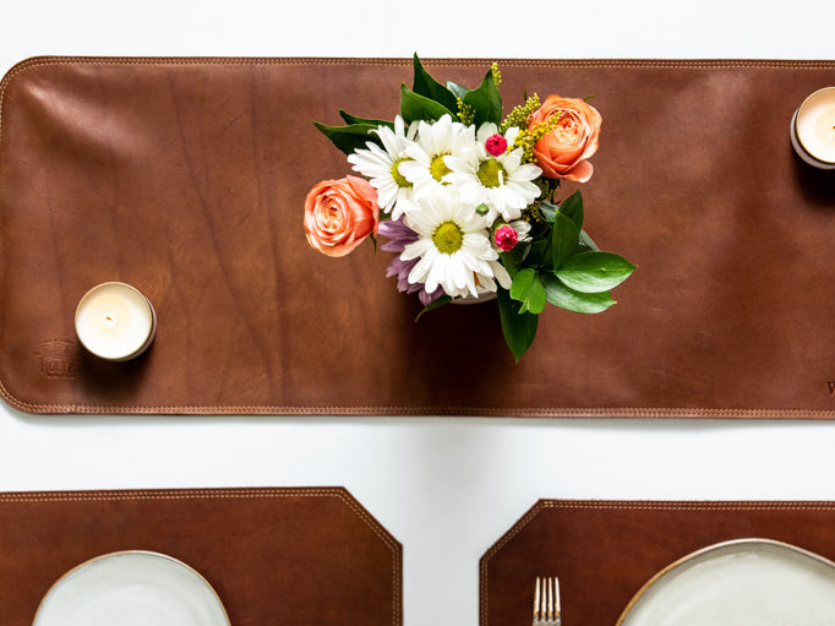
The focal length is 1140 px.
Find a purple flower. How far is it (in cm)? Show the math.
Pixel: (400, 266)
Edges: (387, 222), (424, 305)
Span in the image = √((424 - 387)² + (305 - 222)²) = 91 px
True span ≈ 6.2 cm
Distance = focal length · true span / span in the image = 1140 · 6.2 / 91 = 77.7 cm
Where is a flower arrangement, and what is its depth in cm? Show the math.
Pixel: (473, 200)
Edges: (316, 126), (632, 266)
Span in the image = √((632 - 316)² + (266 - 126)²) = 346 px
True span ≈ 23.0 cm
Distance = focal length · true span / span in the image = 1140 · 23.0 / 346 = 75.8 cm
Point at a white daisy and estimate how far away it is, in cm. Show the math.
Pixel: (448, 244)
Edges: (426, 185), (468, 295)
Span in the image = √((468 - 426)² + (295 - 185)²) = 118 px
True span ≈ 7.7 cm
Distance = focal length · true span / span in the image = 1140 · 7.7 / 118 = 74.4 cm
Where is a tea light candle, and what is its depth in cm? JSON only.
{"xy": [831, 128], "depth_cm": 92.0}
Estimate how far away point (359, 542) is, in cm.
93.2
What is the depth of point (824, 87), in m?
0.94
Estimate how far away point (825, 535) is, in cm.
93.1
